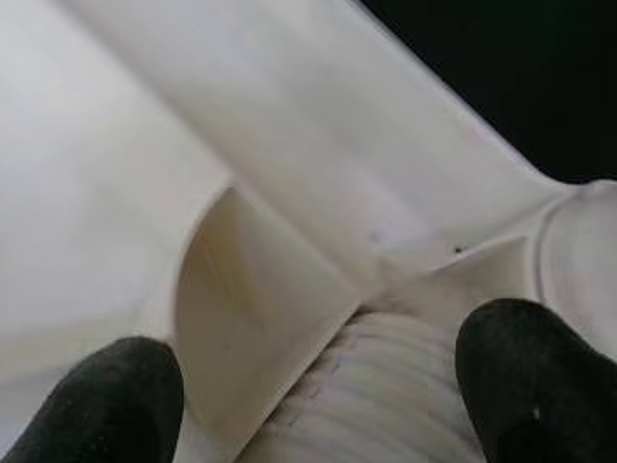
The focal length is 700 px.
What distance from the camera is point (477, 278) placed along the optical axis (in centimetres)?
12.1

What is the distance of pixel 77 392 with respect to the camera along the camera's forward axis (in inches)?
3.10

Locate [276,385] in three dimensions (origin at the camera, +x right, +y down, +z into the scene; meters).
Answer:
(-0.005, 0.026, 0.116)

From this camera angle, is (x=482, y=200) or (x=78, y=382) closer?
(x=78, y=382)

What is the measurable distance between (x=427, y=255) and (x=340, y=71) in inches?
1.59

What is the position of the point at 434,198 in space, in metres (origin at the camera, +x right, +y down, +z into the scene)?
(0.024, -0.006, 0.138)

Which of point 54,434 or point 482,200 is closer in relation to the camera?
point 54,434

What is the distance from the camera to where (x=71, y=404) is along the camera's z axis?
0.076 m

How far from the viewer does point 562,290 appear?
111mm

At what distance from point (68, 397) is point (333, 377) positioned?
0.048m

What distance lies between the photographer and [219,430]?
108 millimetres

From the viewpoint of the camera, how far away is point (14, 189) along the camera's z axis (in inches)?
4.69

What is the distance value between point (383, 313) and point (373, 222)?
20 mm

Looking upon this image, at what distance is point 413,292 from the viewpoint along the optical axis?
0.127m

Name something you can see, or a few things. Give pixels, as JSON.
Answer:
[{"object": "corner socket", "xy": [243, 288]}]

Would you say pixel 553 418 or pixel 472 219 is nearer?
pixel 553 418

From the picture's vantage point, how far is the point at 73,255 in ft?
0.387
